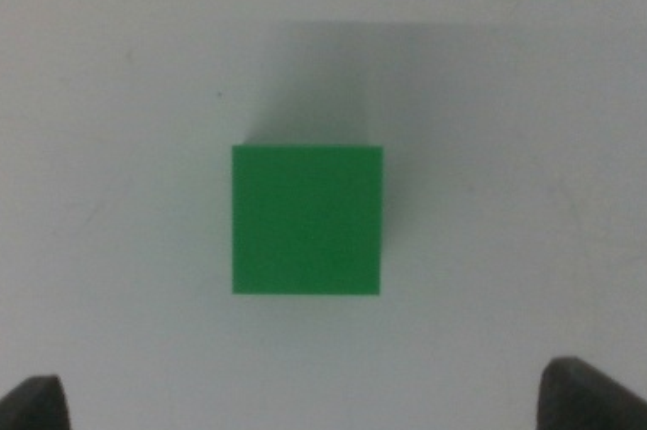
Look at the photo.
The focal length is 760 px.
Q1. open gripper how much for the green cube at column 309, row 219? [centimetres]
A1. Something like 4.8 centimetres.

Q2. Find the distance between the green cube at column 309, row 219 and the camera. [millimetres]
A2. Somewhere near 244 millimetres.

